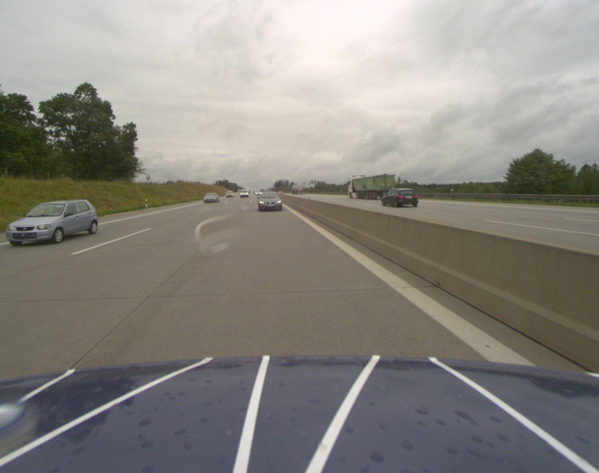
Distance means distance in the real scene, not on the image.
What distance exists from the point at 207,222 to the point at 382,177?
98.0ft

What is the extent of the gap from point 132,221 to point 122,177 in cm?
4260

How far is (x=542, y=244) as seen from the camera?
34.7 ft

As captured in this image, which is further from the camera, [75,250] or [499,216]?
[499,216]

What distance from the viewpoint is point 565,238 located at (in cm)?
1152

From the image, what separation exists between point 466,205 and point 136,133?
180 ft

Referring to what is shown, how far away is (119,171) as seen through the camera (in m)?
56.4

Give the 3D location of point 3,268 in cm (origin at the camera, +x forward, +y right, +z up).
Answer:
(734, -721, -78)

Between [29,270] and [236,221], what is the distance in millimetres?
10710

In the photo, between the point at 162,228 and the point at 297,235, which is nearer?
the point at 297,235

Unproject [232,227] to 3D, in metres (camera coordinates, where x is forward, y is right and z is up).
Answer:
(14.41, -3.10, 0.42)

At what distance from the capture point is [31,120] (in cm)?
3356

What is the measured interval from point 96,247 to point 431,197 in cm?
2135

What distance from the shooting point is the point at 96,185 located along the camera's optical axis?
35.7m

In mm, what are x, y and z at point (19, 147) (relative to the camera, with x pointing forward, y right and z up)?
(30622, -29786, 9285)

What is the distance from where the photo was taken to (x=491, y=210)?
74.4 ft

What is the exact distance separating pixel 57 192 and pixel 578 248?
3416cm

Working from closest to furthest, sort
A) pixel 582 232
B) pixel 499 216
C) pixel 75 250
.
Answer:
pixel 75 250 < pixel 582 232 < pixel 499 216

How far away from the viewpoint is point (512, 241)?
11209 mm

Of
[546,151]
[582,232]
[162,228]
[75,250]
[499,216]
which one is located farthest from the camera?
[546,151]

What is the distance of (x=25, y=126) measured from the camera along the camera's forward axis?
3240cm

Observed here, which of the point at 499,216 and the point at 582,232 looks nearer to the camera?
the point at 582,232

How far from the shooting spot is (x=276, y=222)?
53.1ft
